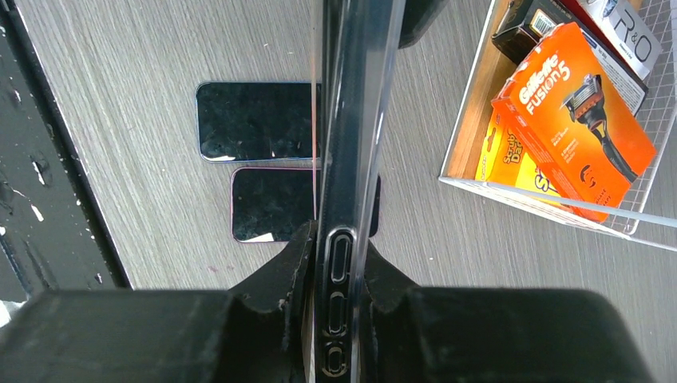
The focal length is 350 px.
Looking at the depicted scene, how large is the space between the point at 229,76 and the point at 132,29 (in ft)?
0.27

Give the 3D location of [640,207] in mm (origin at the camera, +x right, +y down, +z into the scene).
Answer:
(316, 15, 359)

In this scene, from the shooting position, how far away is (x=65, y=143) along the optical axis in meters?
0.28

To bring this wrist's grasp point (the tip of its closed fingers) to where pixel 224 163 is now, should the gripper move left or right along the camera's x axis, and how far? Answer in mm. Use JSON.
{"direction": "left", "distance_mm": 101}

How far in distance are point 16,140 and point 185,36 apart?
155 mm

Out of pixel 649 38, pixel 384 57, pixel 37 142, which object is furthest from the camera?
pixel 649 38

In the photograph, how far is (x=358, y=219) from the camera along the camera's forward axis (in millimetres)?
71

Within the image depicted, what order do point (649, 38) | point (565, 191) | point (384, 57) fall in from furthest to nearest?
point (649, 38), point (565, 191), point (384, 57)

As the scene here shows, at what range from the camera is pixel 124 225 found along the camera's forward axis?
297 millimetres

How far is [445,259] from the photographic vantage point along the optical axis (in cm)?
39.5

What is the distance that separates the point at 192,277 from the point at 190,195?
0.252 feet

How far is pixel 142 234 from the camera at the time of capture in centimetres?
30.2

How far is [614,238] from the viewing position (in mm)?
470

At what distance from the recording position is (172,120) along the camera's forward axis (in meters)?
0.30

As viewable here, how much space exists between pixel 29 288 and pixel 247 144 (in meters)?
0.21

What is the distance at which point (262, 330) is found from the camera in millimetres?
48

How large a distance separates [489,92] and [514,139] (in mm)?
57

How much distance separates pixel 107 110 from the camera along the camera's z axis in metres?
0.28

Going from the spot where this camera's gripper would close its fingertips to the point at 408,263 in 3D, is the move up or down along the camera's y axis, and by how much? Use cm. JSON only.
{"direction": "down", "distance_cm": 6.2}

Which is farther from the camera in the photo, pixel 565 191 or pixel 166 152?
pixel 565 191

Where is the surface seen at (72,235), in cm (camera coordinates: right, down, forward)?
(-22.5, 3.6, 28.6)

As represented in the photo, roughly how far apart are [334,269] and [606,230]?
390 millimetres

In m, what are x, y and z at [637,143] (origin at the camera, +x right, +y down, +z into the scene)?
(0.306, -0.051, 0.352)

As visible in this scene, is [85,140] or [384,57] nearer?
[384,57]

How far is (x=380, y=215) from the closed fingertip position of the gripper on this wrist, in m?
0.22

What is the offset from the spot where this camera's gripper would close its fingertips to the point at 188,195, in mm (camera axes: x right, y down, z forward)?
(-133, -14, 159)

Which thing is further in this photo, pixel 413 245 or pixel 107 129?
pixel 413 245
